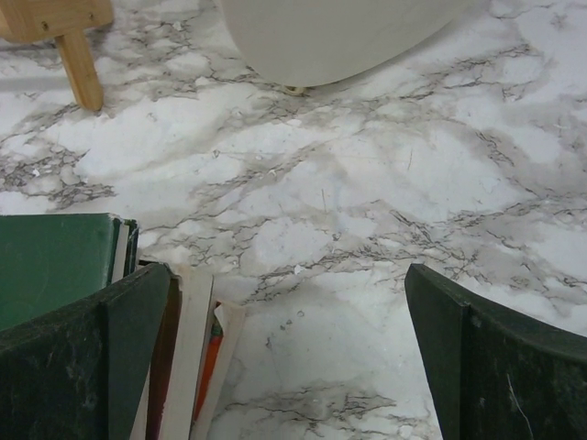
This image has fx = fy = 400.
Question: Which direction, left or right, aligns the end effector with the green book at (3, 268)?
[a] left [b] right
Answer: a

